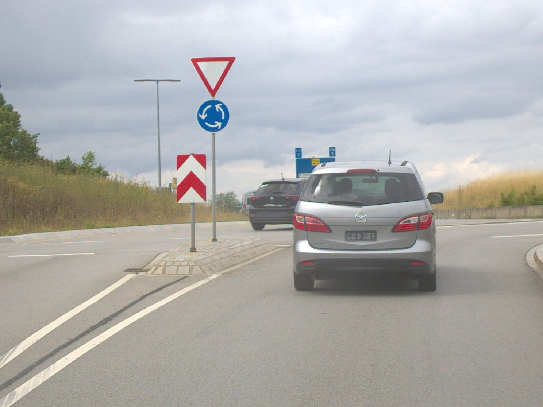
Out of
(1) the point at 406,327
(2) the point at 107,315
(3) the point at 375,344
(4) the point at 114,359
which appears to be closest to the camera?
(4) the point at 114,359

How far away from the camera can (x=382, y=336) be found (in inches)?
466

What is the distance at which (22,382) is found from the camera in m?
9.07

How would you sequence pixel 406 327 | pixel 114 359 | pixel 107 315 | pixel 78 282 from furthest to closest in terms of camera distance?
pixel 78 282 > pixel 107 315 > pixel 406 327 > pixel 114 359

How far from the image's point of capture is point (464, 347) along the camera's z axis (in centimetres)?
1126

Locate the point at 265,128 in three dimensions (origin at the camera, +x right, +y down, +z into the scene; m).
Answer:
(-0.11, -1.32, 22.15)

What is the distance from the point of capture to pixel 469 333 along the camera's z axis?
1203 centimetres

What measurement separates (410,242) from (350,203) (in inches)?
32.2

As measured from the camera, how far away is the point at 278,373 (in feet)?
31.8

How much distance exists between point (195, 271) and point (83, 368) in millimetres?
8187

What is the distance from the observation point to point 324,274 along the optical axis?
14.4 meters

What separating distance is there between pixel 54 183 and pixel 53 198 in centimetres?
168

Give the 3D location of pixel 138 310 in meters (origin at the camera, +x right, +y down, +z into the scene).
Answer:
(-1.49, 1.19, 13.99)

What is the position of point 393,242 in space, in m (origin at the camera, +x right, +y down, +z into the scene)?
(1.40, 0.45, 14.44)

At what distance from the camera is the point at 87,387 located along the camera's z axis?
895cm

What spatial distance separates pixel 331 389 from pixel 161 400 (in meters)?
1.26

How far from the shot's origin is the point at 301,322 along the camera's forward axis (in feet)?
42.1

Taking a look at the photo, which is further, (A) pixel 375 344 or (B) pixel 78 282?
(B) pixel 78 282

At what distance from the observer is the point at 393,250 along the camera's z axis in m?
14.3

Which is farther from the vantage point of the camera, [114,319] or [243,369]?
[114,319]

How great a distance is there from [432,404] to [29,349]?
3959mm

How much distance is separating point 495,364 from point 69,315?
16.8 ft

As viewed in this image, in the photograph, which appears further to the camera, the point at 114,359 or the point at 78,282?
the point at 78,282
